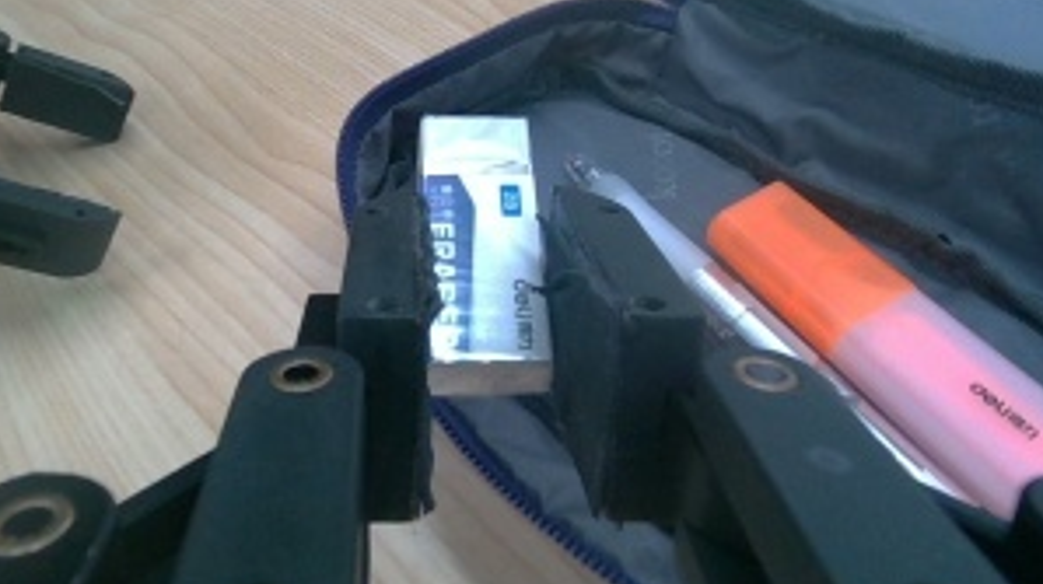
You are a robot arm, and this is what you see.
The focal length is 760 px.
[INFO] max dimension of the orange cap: 3.7 centimetres.
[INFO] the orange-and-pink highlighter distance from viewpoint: 14.0 centimetres.
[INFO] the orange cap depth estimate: 16.8 centimetres.
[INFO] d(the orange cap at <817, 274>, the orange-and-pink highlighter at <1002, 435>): 4.4 centimetres.
